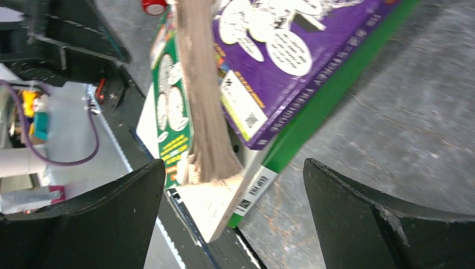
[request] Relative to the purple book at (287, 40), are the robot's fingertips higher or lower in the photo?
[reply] lower
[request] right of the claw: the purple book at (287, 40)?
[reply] yes
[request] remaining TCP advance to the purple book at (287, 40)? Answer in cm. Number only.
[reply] 9.1
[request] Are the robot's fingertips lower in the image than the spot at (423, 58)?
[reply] yes
